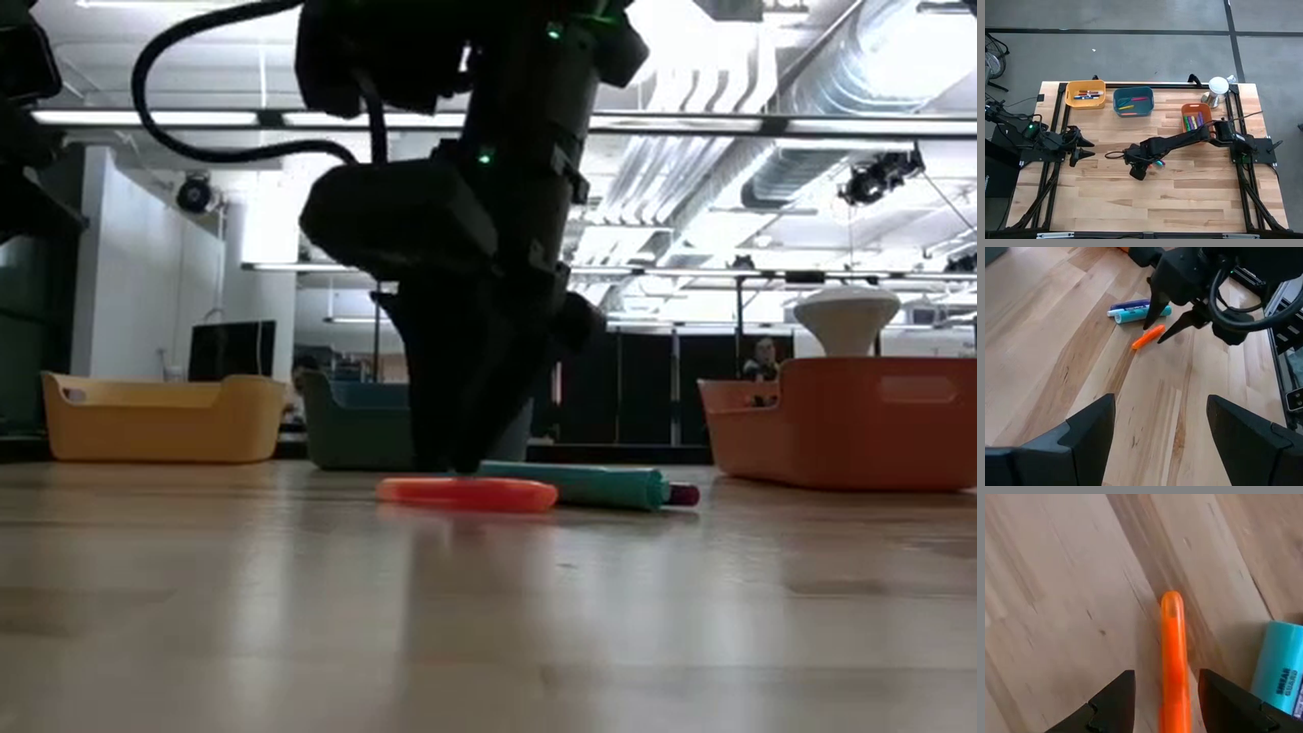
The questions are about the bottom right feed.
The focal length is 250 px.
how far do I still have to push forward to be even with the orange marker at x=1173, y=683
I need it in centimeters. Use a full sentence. Ignoring sideways offset, the orange marker at x=1173, y=683 is ahead of the fingertips along the gripper's axis by 0.7 centimeters.
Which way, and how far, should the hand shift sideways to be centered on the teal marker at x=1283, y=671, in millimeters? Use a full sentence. I need to move sideways to line up with the teal marker at x=1283, y=671, and the move is 48 millimeters right.
